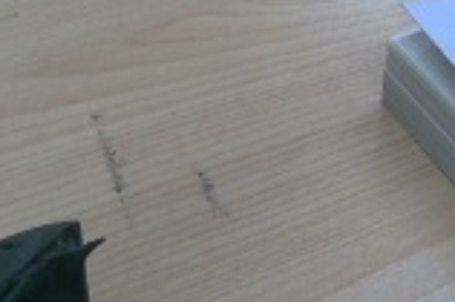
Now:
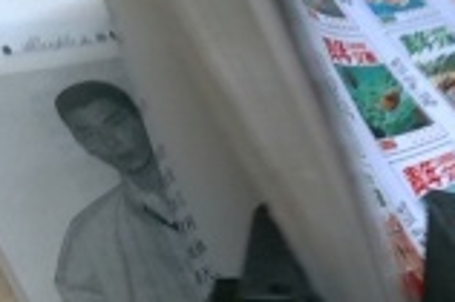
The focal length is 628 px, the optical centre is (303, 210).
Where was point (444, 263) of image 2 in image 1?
on the gripper
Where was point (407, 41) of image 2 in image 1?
out of view
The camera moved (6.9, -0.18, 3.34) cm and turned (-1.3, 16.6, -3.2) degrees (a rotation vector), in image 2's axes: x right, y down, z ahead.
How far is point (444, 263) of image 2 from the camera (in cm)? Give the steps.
In image 1: it moves with the camera, so can't triangulate
Depth ≈ 9.0 cm
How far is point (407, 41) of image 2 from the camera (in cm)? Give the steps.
In image 1: out of view, so can't triangulate
Depth ≈ 17.0 cm
